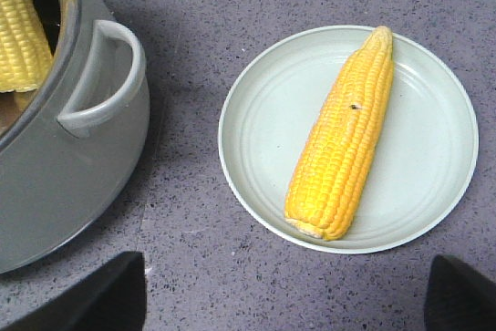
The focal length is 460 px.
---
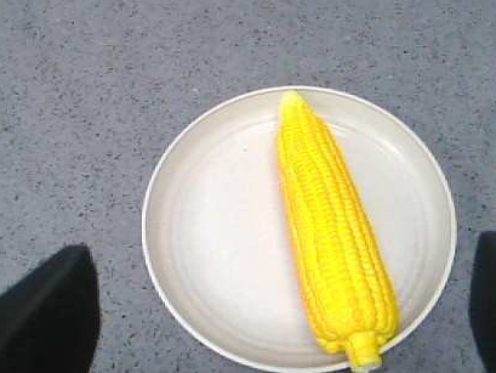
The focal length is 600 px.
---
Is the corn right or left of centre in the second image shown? right
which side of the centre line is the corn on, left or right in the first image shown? right
